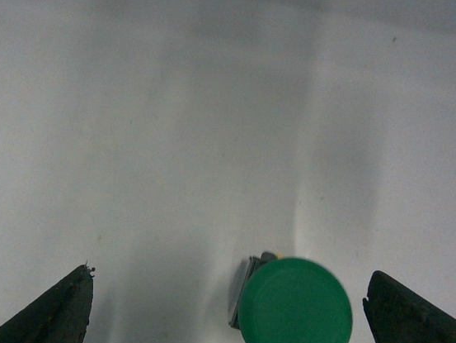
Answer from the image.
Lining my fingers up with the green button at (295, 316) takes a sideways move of 0.02 m to the right.
